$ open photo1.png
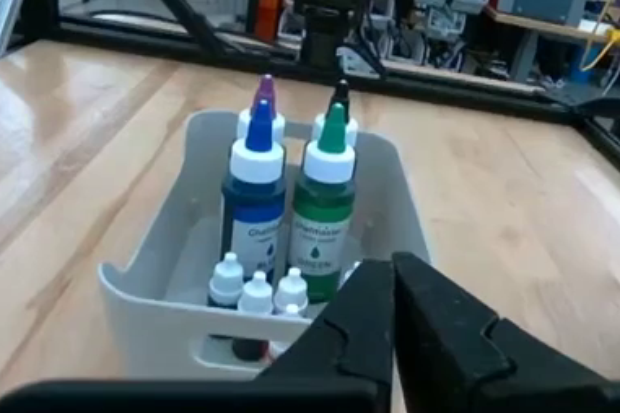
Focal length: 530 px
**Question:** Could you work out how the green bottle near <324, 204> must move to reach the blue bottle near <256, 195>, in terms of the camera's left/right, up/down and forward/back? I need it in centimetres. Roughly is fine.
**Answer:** 4 cm to the left, 0 cm up and 1 cm back

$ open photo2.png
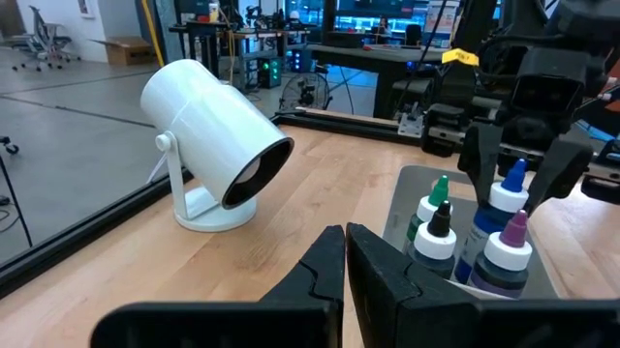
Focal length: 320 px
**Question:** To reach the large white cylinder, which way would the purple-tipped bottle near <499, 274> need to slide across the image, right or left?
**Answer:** left

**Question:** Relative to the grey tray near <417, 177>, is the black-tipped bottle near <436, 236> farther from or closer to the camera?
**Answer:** closer

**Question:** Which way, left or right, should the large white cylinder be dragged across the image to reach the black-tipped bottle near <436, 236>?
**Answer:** right

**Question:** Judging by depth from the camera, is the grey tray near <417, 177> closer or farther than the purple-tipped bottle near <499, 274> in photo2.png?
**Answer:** farther

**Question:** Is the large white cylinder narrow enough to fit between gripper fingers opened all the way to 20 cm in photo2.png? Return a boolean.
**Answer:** true

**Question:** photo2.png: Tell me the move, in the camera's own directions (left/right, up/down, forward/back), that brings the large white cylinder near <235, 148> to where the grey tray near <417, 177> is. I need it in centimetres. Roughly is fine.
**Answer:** 21 cm to the right, 3 cm down and 7 cm forward

